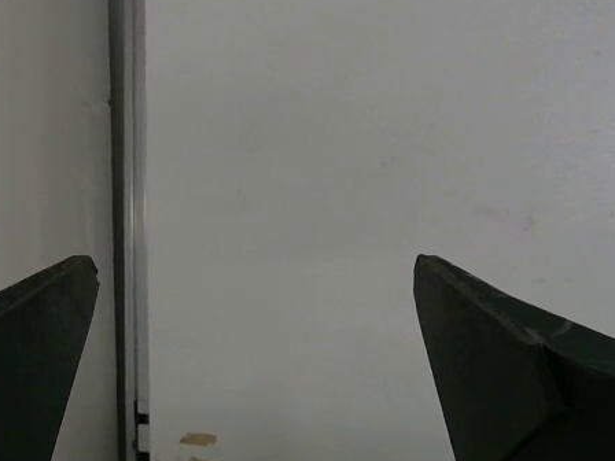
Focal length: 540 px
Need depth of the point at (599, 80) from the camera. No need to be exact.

31 cm

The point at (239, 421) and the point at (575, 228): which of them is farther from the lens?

the point at (239, 421)

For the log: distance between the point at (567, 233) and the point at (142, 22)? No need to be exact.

37 cm

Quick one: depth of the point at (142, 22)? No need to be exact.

45 cm

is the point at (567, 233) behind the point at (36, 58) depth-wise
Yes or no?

no

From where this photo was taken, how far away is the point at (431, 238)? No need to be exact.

34 cm

